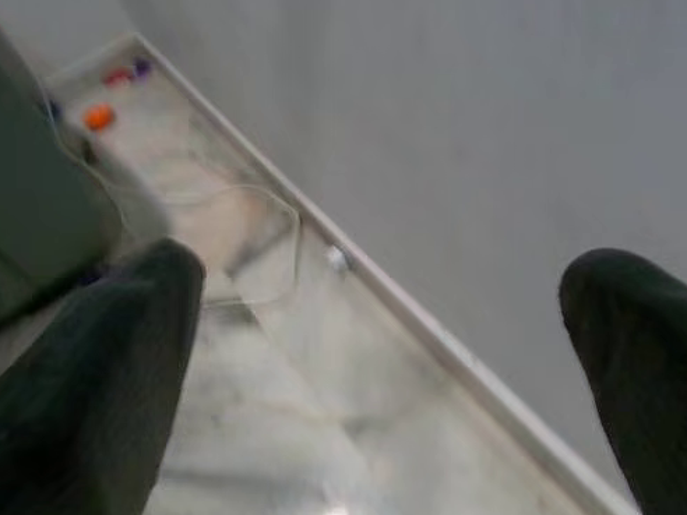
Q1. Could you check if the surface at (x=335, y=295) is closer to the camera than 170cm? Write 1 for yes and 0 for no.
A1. 1

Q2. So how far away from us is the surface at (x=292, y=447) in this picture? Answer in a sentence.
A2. In this image, the depth of the surface at (x=292, y=447) is roughly 81.2cm.

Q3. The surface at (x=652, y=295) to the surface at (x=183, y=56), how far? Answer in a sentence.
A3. The surface at (x=652, y=295) and the surface at (x=183, y=56) sit about 125.4cm from each other.

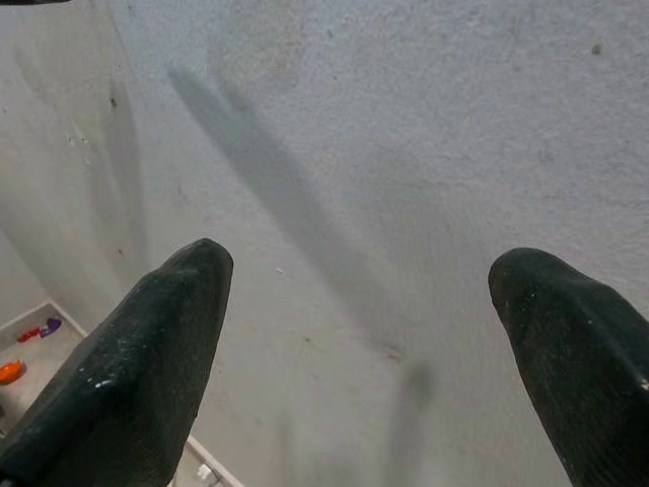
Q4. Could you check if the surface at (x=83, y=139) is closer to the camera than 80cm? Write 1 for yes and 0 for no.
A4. 1

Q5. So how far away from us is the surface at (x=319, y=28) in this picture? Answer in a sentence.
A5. In this image, the depth of the surface at (x=319, y=28) is roughly 15.6cm.

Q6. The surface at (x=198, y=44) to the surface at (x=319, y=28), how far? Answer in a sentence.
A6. The surface at (x=198, y=44) and the surface at (x=319, y=28) sit about 8.2cm from each other.

